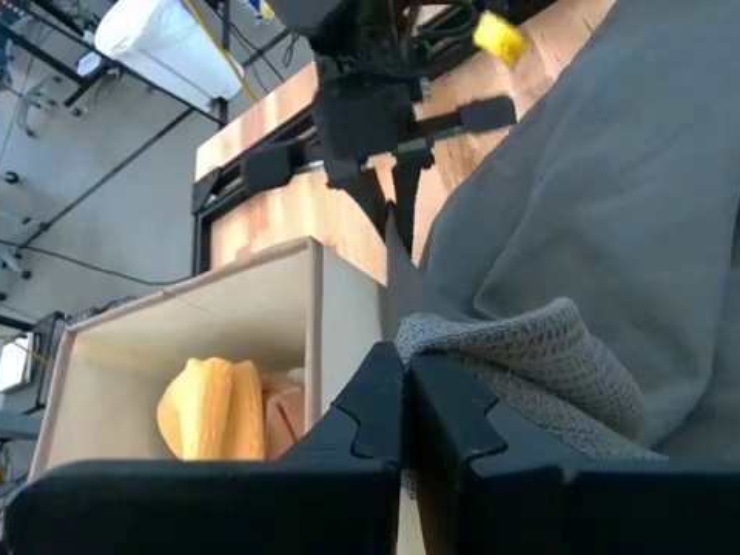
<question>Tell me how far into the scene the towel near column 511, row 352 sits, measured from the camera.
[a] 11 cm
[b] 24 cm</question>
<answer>a</answer>
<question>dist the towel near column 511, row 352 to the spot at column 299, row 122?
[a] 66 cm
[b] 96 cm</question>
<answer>a</answer>
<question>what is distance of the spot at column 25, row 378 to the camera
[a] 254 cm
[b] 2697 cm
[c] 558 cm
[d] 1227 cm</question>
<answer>a</answer>
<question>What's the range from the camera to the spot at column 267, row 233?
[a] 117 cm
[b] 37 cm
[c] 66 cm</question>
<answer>c</answer>
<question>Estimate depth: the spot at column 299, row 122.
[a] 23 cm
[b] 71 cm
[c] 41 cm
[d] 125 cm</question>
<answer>b</answer>
